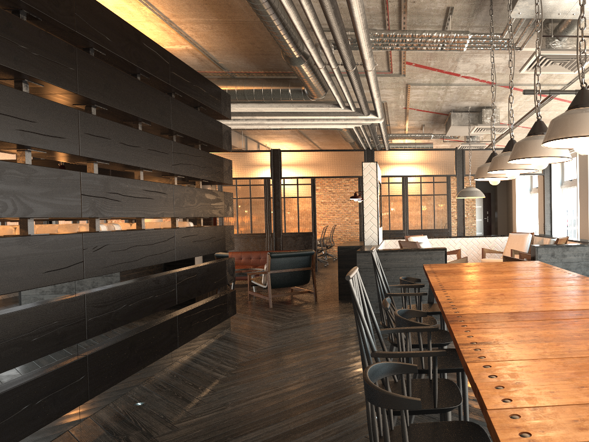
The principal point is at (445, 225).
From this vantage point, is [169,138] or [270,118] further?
[270,118]

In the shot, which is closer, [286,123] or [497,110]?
[286,123]

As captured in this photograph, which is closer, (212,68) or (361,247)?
(212,68)

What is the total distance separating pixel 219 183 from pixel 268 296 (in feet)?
6.93

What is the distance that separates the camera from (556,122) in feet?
6.48

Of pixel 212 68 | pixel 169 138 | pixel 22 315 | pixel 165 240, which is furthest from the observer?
pixel 212 68

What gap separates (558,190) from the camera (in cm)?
1156

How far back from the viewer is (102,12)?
3256mm

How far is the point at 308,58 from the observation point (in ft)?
15.3

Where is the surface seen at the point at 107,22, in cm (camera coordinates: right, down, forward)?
(-235, -141, 331)

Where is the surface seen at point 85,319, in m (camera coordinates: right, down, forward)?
(-2.27, 0.59, 3.02)

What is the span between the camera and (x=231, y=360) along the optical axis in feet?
14.1

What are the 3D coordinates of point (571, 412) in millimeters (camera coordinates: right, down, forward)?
(297, 440, 1129)

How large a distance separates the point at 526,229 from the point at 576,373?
43.0 ft

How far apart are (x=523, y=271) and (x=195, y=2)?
3550 millimetres

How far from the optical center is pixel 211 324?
4.98m

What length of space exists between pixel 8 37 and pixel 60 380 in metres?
1.90

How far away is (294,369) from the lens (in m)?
4.01

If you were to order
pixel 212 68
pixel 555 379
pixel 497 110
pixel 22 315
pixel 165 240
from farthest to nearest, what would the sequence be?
pixel 497 110 → pixel 212 68 → pixel 165 240 → pixel 22 315 → pixel 555 379

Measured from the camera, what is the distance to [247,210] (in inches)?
440

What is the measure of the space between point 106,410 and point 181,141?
8.88ft

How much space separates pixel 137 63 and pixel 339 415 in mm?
3052

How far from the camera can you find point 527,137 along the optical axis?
104 inches
